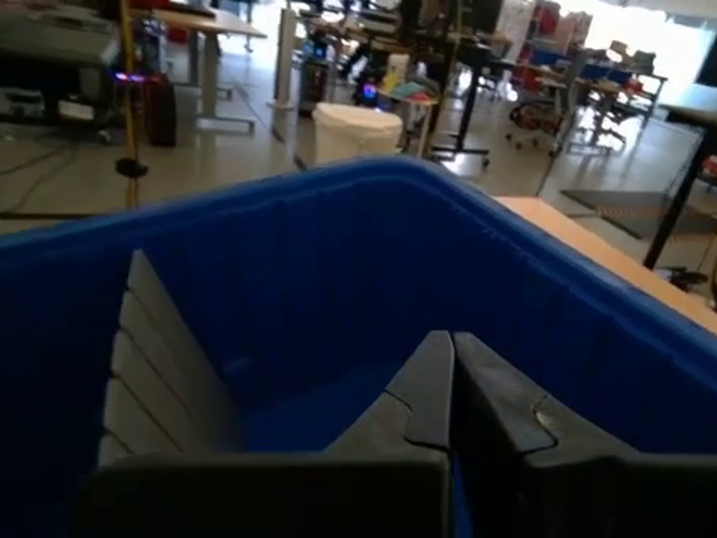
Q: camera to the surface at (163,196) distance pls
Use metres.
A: It's roughly 2.691 metres from the lens.
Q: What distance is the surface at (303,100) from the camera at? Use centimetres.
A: It's 451.9 centimetres away.
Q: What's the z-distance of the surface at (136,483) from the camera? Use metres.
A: Somewhere near 0.037 metres.
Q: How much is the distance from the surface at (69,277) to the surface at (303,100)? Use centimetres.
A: They're about 452.2 centimetres apart.
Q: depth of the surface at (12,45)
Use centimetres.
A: Looks like 69.9 centimetres.
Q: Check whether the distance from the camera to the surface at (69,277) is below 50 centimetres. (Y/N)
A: Y
